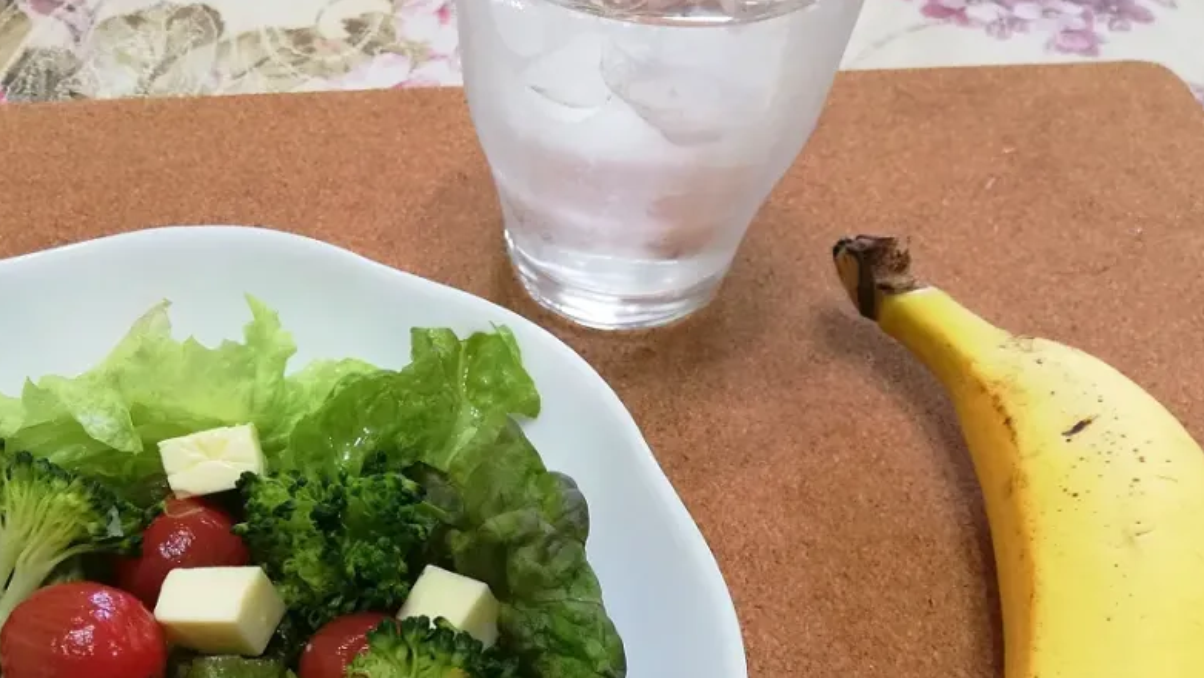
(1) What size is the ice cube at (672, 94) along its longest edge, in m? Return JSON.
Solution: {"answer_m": 0.027}
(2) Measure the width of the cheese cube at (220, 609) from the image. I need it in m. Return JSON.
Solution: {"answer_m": 0.014}
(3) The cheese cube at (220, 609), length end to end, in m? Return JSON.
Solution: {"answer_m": 0.020}
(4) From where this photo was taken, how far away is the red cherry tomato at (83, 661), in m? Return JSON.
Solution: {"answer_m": 0.260}
